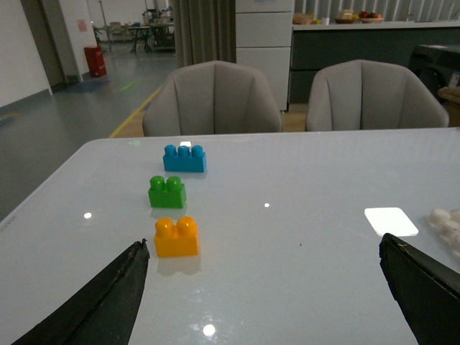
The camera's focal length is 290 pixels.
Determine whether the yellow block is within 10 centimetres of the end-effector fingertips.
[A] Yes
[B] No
[B]
